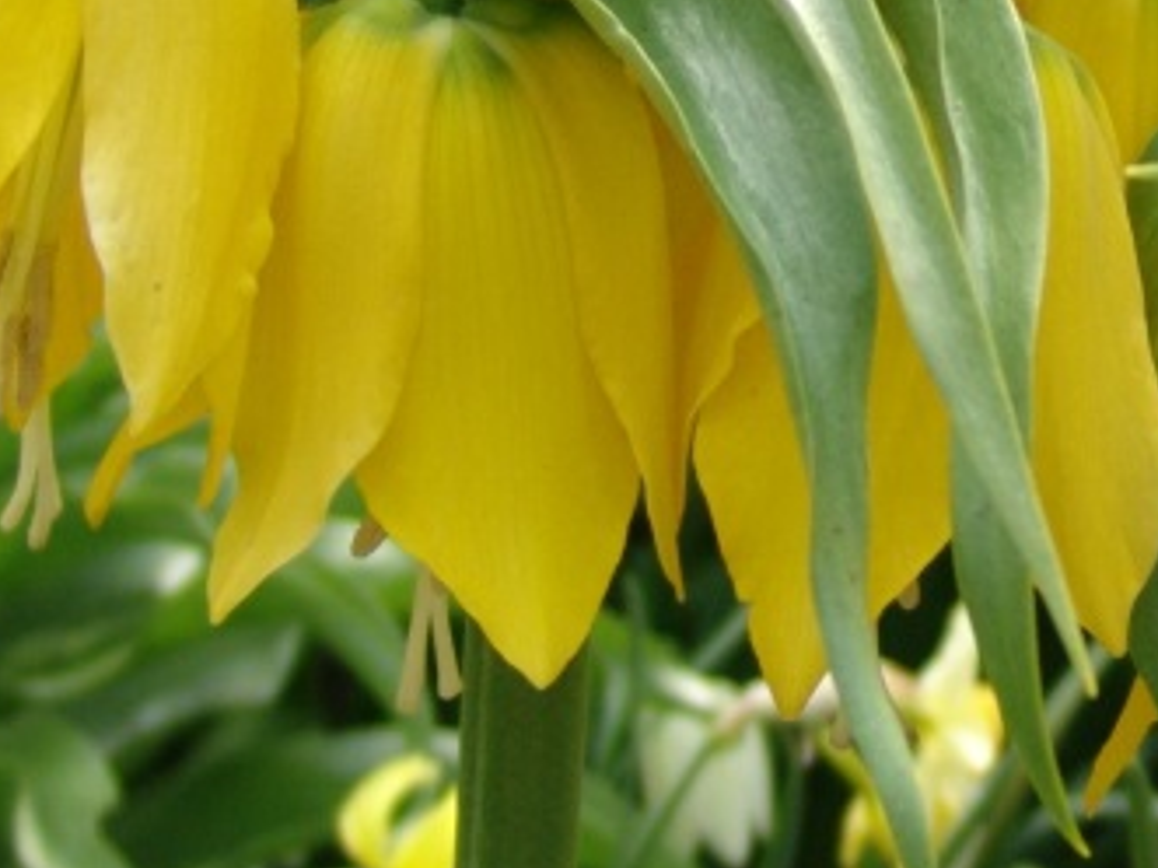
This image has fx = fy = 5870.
Could you tell me how long the yellow petal at <505, 379> is in the real world? Measure in centimeters.
I make the yellow petal at <505, 379> about 5.2 centimetres.
Range to the green leaf at <855, 68>? Measure in centimeters.
Roughly 44.2 centimetres.
Estimate the camera's range to the yellow petal at <505, 379>. Measure in centimeters.
46.6 centimetres.
